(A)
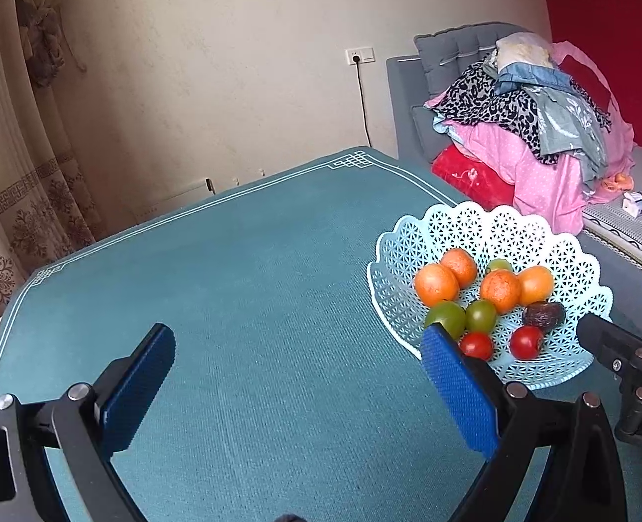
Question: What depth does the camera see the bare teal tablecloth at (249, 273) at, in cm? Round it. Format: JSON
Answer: {"result_cm": 35}

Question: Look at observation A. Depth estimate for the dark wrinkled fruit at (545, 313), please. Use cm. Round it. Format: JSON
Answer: {"result_cm": 20}

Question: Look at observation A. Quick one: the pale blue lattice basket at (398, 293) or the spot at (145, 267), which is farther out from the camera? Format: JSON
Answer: {"result": "spot at (145, 267)"}

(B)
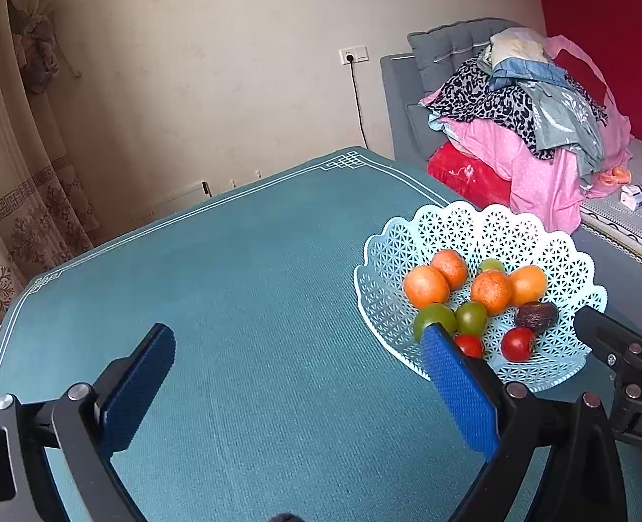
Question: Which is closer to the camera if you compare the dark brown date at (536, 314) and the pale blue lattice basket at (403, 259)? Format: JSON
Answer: {"result": "dark brown date"}

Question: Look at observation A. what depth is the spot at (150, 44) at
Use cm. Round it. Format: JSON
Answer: {"result_cm": 96}

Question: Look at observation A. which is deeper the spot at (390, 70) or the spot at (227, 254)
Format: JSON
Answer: {"result": "spot at (390, 70)"}

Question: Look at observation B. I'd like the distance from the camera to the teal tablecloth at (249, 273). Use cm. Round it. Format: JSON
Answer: {"result_cm": 36}

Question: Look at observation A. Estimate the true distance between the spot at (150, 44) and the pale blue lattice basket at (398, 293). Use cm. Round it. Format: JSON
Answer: {"result_cm": 146}

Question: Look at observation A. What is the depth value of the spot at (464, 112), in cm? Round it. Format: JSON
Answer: {"result_cm": 130}

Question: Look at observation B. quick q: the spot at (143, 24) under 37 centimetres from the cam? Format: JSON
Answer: {"result": false}

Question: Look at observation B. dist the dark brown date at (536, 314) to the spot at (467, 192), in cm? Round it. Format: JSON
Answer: {"result_cm": 133}

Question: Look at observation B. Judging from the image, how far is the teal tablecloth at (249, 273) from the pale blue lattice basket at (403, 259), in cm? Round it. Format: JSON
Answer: {"result_cm": 18}

